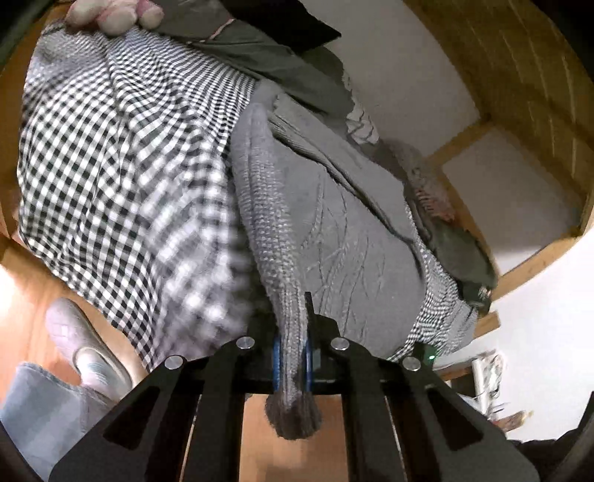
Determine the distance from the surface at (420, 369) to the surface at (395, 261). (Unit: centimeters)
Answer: 42.9 centimeters
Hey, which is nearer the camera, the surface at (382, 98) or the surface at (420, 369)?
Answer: the surface at (420, 369)
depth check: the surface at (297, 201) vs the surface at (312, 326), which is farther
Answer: the surface at (297, 201)
